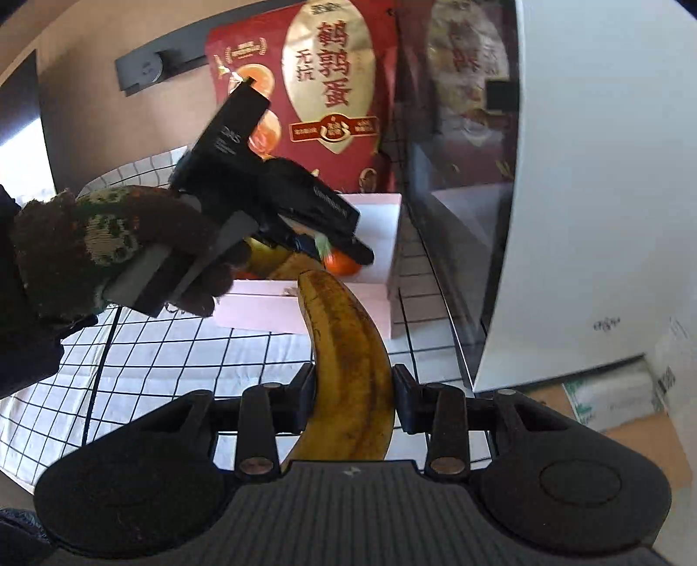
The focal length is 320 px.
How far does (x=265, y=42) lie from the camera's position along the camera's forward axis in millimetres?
337

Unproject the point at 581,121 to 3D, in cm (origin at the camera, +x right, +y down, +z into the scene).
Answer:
(11.5, -8.6, 11.6)

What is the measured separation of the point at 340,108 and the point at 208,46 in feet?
0.772

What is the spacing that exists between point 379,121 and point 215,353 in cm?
35.0

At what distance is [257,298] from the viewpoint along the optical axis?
0.310 meters

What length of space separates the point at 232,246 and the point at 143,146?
0.494 meters

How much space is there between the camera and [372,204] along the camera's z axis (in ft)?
1.404

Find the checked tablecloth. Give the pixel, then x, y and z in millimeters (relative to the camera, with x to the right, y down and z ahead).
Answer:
(174,348), at (-201, 63, 332)

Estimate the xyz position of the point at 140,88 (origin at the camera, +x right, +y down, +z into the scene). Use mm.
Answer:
(-385, -377, 417)

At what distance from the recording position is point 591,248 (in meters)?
0.156

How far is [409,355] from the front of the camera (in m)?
0.292

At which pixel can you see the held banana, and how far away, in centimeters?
[349,357], 12.1 centimeters

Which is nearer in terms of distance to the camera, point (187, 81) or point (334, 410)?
point (334, 410)

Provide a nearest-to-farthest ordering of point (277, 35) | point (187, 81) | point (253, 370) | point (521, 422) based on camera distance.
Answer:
point (521, 422) → point (253, 370) → point (277, 35) → point (187, 81)

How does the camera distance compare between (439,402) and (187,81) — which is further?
(187,81)

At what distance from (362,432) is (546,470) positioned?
0.064 meters

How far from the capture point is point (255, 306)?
318 mm

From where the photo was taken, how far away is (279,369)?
297mm

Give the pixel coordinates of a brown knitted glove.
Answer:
(100,244)

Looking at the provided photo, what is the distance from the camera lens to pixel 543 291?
0.174 meters
